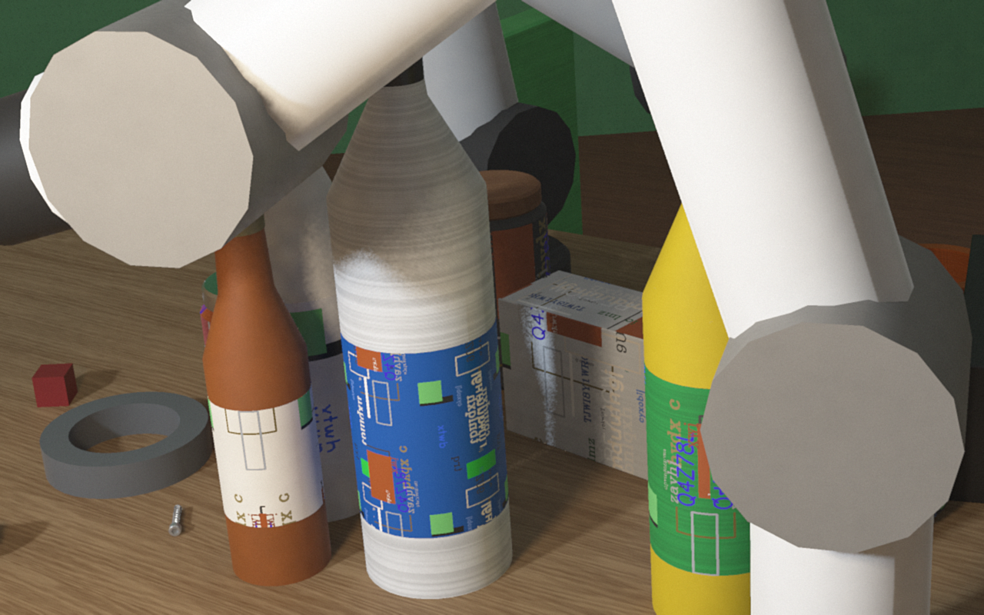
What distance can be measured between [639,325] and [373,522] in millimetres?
220

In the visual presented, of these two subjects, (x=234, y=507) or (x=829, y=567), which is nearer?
(x=829, y=567)

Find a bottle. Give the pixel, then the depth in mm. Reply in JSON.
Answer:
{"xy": [264, 422], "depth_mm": 927}

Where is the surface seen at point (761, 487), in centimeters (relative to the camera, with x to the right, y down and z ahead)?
(11.5, 7.6, 69.8)

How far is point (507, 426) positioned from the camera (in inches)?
44.67

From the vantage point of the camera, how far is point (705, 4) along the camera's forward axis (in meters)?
0.643

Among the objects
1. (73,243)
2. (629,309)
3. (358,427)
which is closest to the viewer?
(358,427)

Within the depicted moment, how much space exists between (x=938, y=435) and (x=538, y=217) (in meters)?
0.530

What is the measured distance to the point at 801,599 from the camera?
28.98 inches

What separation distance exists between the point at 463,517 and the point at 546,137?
45.2cm

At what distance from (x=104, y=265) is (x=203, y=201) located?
0.829 m

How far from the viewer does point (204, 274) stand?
4.798 feet

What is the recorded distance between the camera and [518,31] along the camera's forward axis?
7.214 feet

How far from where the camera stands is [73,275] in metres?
1.483

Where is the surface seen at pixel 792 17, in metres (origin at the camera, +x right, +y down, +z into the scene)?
(0.119, -0.115, 0.650)

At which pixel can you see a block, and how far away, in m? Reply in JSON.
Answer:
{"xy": [54, 385], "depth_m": 1.216}

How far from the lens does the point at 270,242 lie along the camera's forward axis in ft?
3.164

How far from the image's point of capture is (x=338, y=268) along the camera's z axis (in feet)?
2.926

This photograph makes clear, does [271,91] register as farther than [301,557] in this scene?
No
